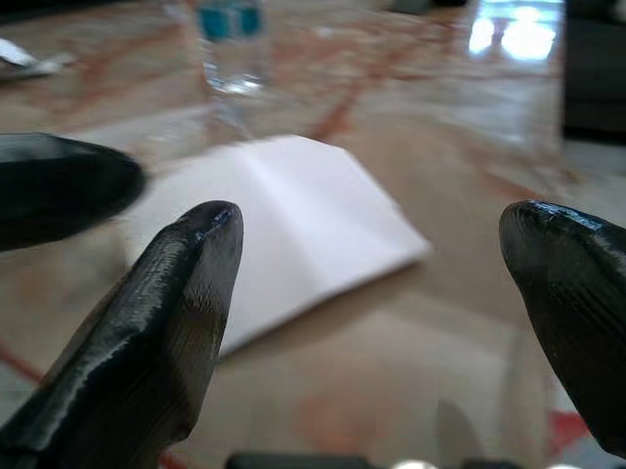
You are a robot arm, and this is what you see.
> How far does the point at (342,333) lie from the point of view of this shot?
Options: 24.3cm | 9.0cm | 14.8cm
14.8cm
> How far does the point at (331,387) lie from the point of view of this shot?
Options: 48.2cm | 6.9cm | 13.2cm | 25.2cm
13.2cm
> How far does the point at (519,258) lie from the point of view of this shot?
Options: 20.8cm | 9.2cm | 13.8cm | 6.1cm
9.2cm
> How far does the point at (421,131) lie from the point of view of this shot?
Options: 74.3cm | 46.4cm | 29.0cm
29.0cm
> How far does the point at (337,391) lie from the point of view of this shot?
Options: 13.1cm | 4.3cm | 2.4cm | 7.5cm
13.1cm
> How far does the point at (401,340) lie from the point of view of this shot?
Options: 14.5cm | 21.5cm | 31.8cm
14.5cm
